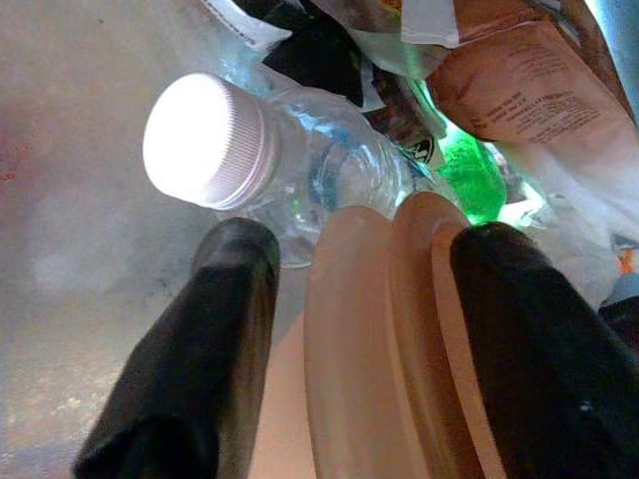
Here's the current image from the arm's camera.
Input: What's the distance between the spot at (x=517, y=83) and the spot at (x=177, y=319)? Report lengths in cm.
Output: 21.9 centimeters
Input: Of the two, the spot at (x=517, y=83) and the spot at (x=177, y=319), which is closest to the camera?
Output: the spot at (x=177, y=319)
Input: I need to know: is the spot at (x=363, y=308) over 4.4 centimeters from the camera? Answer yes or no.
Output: yes
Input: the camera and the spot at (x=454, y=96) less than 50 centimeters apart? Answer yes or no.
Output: yes
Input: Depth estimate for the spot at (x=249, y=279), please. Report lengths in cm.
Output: 7.9 centimeters
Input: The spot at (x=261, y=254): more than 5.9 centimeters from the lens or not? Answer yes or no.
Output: yes
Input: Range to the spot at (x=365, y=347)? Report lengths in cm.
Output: 8.9 centimeters
